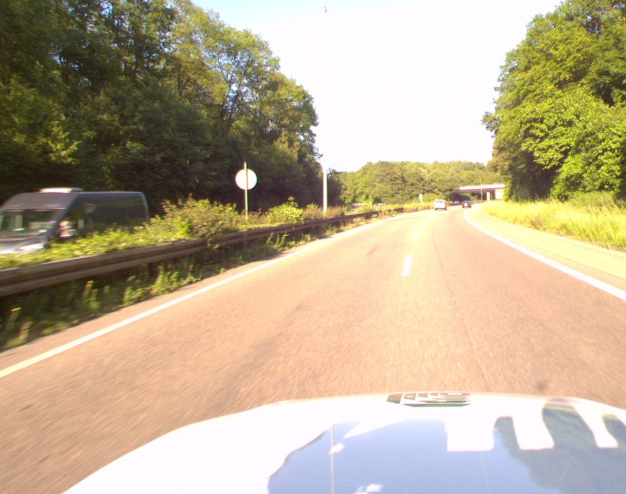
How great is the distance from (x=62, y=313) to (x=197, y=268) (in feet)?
13.8

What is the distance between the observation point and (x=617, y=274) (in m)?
9.68

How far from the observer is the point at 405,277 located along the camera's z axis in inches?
411

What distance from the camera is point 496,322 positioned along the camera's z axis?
6.25 meters

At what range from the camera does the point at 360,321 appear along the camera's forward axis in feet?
22.2

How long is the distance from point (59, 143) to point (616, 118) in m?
31.1

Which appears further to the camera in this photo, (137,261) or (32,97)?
(32,97)

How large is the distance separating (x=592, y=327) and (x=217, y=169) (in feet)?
153

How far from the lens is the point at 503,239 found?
19.5 metres

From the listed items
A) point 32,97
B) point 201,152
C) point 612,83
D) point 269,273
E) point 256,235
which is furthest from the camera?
point 201,152

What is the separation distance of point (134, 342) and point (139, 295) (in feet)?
9.11

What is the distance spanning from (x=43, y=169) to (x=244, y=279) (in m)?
30.5

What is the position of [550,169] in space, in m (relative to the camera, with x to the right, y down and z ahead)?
(20.23, -6.42, 39.90)

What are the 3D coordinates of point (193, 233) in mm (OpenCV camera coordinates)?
(-2543, -354, 12343)

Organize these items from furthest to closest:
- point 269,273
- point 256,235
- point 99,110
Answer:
point 99,110 → point 256,235 → point 269,273

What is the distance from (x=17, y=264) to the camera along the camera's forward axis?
24.0 feet

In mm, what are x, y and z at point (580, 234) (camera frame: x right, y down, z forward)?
(10738, -420, 18825)

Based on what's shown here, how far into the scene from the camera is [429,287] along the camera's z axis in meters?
9.08

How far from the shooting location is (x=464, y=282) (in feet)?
30.8

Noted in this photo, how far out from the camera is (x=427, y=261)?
508 inches

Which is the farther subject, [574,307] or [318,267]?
[318,267]

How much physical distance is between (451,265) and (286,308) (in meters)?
5.92
